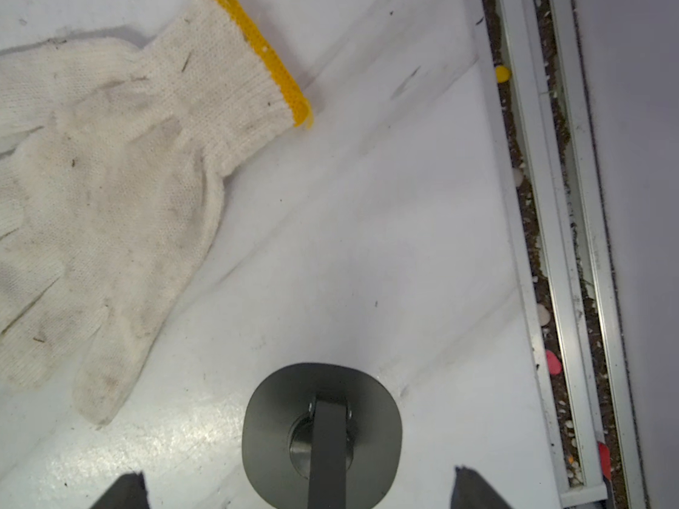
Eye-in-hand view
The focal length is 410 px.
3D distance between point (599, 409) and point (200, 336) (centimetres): 25
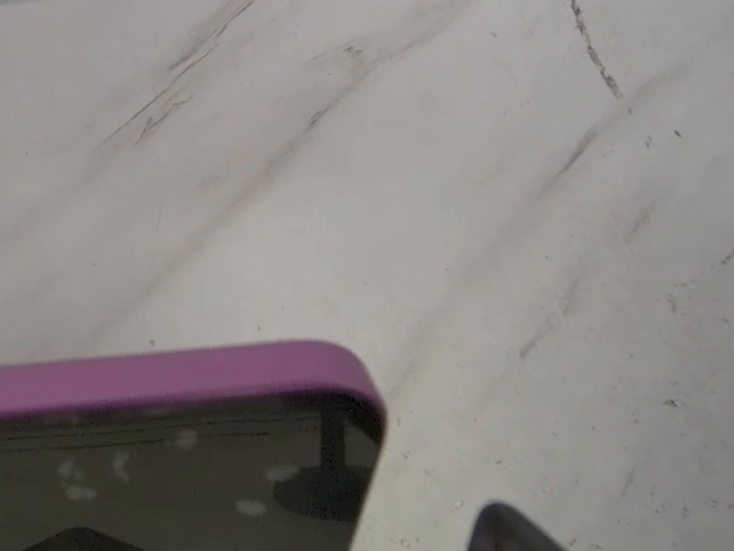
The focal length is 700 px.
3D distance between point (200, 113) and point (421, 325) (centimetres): 12
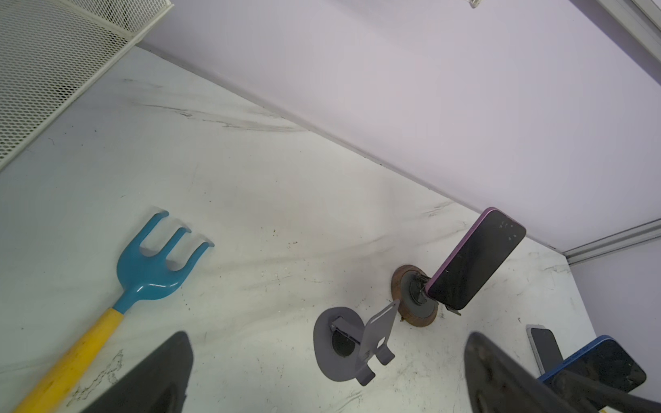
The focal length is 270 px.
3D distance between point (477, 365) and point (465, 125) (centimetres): 52
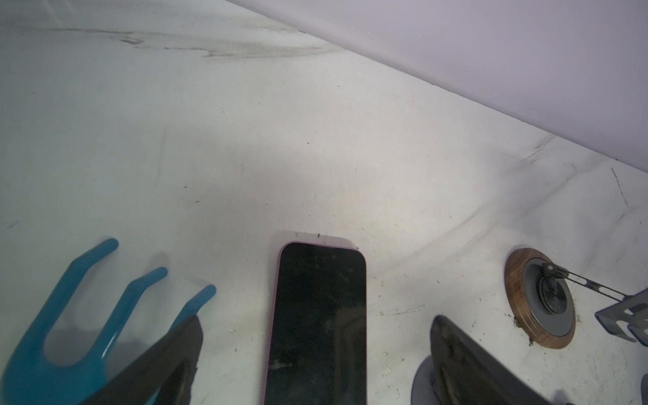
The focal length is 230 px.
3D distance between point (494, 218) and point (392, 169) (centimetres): 14
